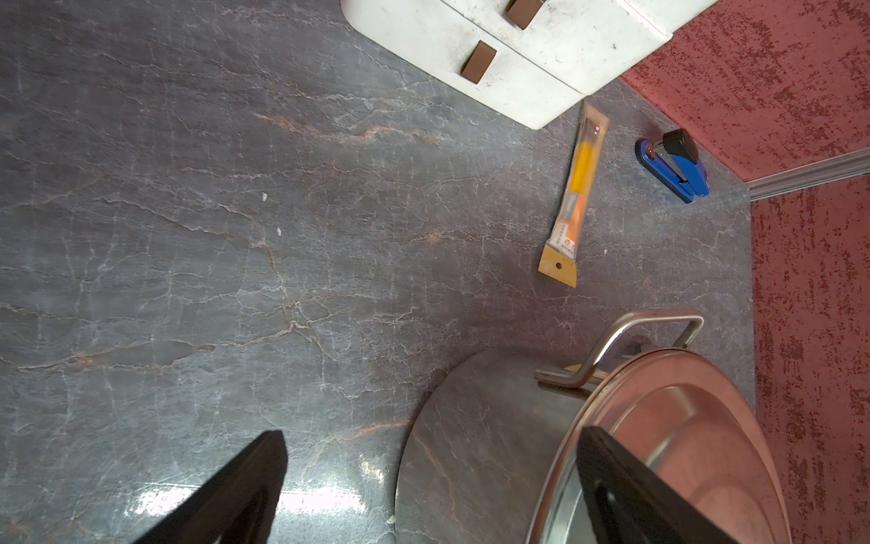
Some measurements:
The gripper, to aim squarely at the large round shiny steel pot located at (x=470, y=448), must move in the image down.
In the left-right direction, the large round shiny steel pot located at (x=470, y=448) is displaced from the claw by 0.027 m to the right.
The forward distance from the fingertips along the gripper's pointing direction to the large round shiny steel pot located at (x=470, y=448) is 0.077 m.
